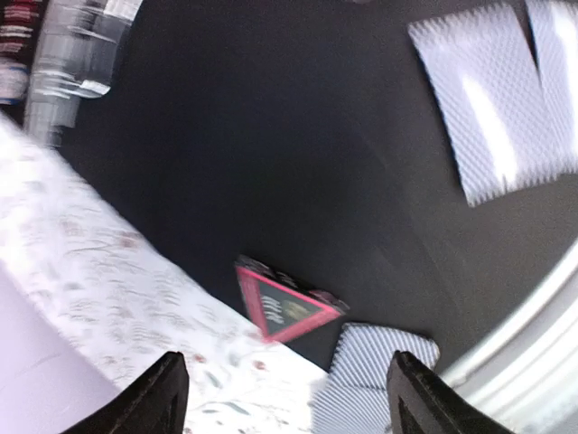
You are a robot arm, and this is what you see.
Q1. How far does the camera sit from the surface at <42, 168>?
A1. 22.8 cm

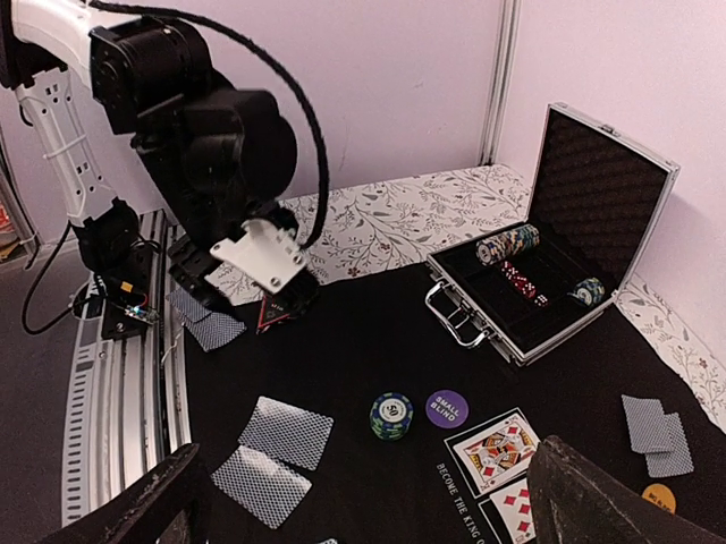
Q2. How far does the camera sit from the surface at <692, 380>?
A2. 39.2 cm

